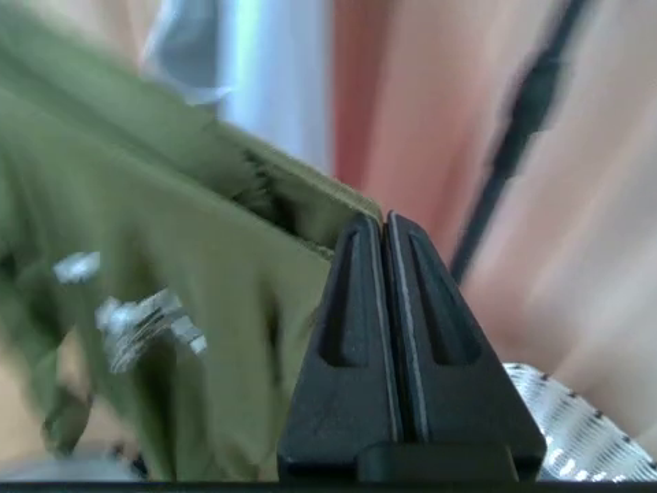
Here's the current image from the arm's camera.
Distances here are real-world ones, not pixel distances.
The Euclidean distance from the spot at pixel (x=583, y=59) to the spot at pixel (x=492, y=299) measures 0.413 metres.
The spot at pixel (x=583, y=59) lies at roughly 0.462 metres from the camera.
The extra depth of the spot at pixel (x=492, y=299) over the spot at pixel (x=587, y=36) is 0.309 metres.
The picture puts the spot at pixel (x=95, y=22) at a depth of 0.715 metres.
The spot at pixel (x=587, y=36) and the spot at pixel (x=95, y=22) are 0.705 metres apart.
